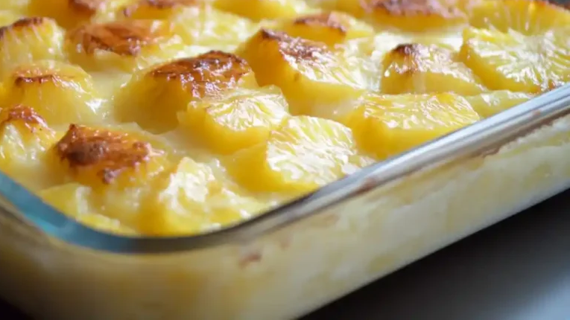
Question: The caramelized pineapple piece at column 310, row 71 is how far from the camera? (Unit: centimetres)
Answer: 53.3cm

